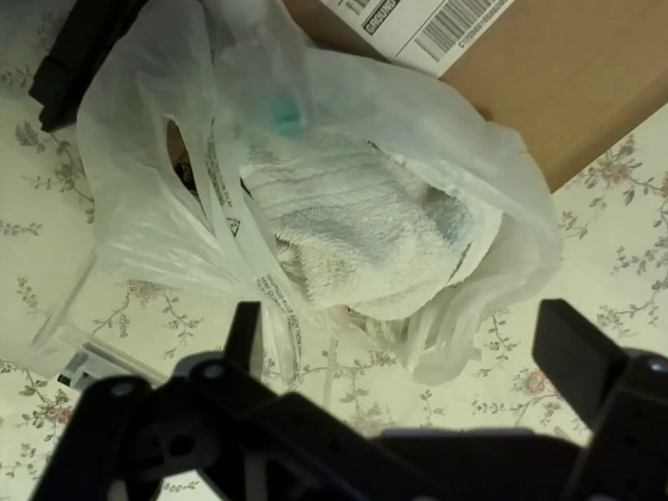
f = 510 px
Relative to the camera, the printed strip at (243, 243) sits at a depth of 0.259 m.
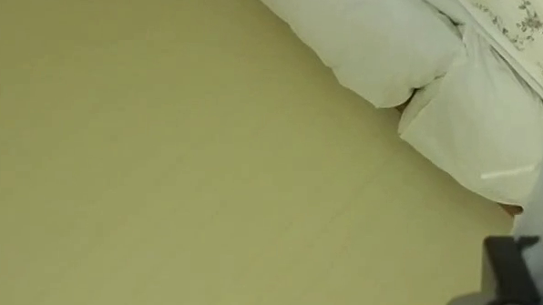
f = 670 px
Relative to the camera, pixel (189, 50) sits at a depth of 1.826 m.
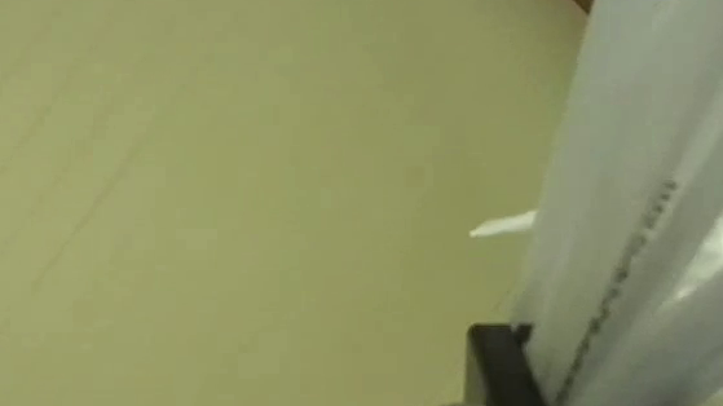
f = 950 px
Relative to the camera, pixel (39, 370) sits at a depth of 1.550 m.
